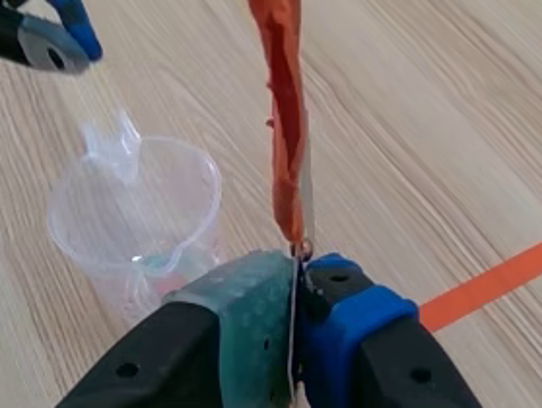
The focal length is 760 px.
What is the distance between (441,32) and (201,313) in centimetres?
56.6

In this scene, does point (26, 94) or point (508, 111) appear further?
point (26, 94)

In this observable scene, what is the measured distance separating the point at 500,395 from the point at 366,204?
164 millimetres

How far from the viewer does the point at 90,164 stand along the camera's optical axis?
45.0 cm

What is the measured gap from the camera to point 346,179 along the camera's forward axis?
0.541 meters

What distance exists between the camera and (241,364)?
108 mm

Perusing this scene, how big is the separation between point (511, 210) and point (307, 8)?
0.875 ft

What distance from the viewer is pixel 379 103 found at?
58.3 centimetres

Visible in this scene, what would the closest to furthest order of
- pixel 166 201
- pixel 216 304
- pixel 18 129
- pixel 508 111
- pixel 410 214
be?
1. pixel 216 304
2. pixel 166 201
3. pixel 410 214
4. pixel 508 111
5. pixel 18 129

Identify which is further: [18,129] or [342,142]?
[18,129]

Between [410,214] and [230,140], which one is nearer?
[410,214]

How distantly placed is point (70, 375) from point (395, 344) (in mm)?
409

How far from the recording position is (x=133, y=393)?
85 millimetres

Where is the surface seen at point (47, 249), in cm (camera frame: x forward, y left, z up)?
(53.7, 15.0, -3.2)

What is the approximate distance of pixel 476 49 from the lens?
0.608m

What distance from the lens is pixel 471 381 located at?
43.1cm

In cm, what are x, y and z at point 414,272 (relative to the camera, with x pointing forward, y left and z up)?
(48.4, -9.3, -4.4)

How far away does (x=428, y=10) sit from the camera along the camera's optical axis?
0.644 m

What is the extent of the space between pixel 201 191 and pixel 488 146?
8.58 inches

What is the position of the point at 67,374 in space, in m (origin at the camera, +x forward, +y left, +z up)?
(0.474, 0.123, -0.104)

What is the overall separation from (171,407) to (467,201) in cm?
45.1

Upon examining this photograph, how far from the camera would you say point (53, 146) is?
1.957 feet

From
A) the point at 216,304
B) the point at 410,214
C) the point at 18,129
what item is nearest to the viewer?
the point at 216,304
